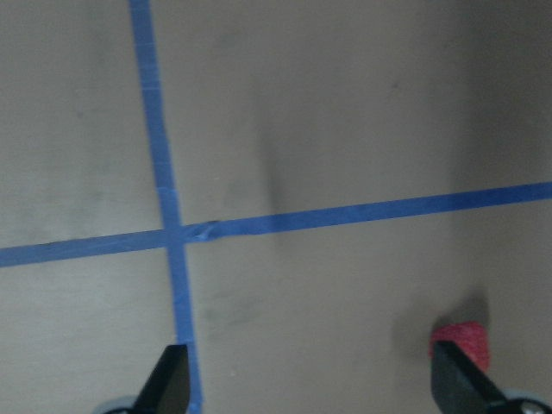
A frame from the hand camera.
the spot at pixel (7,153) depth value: 20.1 centimetres
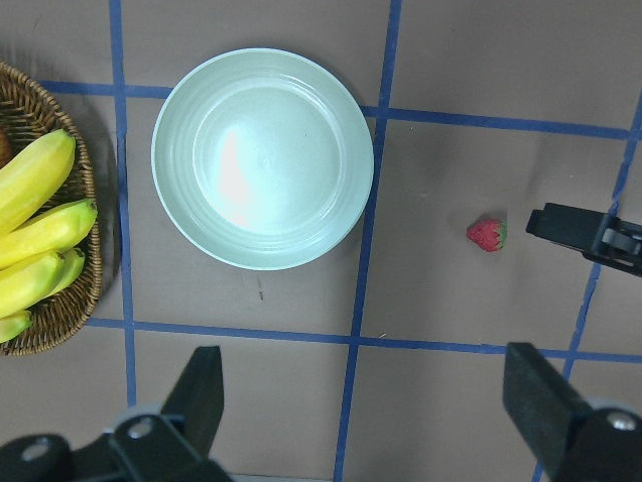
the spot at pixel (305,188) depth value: 44.8 centimetres
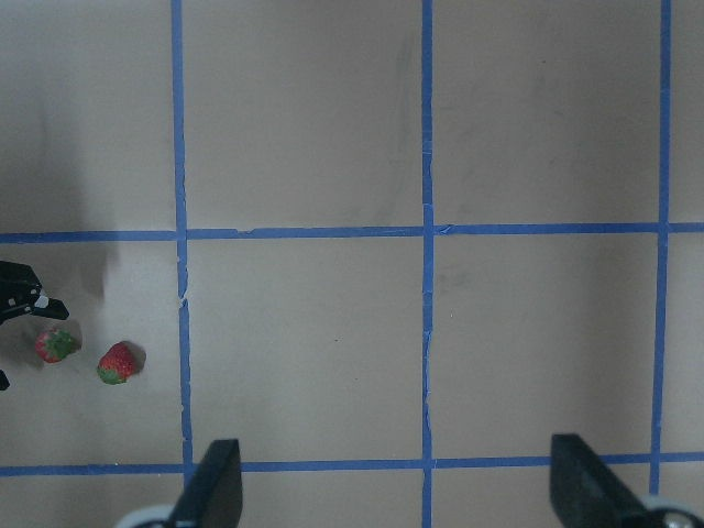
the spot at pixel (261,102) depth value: 49.6 centimetres
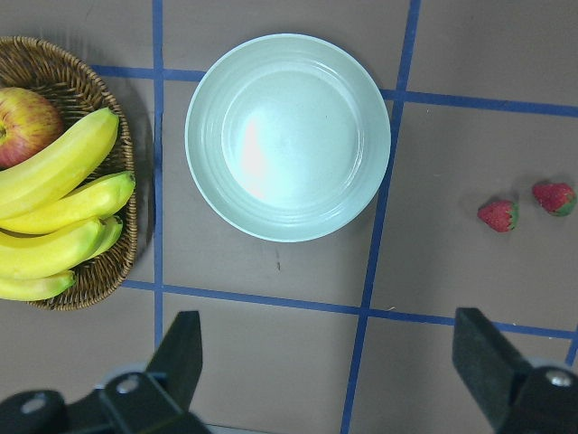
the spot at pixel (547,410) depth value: 8.7 centimetres
